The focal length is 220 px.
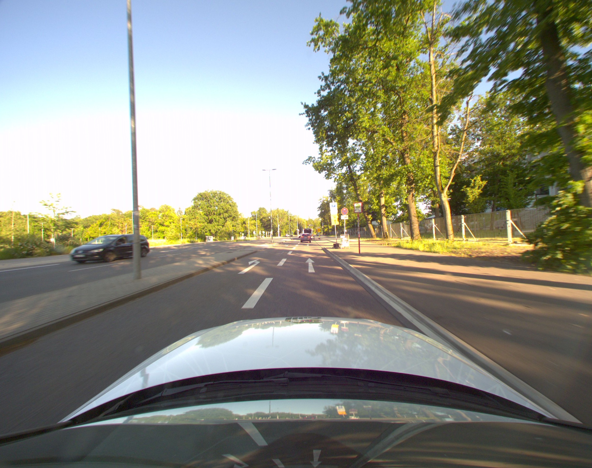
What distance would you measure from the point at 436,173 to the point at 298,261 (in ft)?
33.4

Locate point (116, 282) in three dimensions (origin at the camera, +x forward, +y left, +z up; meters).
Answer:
(6.53, 5.40, -1.43)

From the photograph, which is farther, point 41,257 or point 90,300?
point 41,257

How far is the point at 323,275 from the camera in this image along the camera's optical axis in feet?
25.4

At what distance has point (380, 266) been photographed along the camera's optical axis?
8166 mm

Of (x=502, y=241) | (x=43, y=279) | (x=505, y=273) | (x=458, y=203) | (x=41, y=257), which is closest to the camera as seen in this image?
(x=505, y=273)

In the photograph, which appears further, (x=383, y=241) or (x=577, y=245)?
(x=383, y=241)

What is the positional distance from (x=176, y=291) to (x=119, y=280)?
214 cm

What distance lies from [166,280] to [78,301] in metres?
2.10

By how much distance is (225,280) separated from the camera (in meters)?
7.11

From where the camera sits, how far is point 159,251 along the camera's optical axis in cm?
2173

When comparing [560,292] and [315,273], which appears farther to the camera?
[315,273]

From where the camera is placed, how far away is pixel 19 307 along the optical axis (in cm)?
427

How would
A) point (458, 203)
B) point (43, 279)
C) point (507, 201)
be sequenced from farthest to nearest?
point (458, 203), point (507, 201), point (43, 279)

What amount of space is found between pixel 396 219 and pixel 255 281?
32342 millimetres

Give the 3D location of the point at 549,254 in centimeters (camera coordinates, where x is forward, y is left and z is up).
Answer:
(601, -678, -59)

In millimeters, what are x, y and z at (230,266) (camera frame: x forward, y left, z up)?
(10283, 3252, -1558)

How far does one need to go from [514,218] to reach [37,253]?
117ft

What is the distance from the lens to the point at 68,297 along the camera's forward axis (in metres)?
4.88

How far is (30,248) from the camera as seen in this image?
19163mm

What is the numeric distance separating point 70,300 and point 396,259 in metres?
10.4

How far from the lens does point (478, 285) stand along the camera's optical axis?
489cm

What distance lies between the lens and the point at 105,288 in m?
5.79
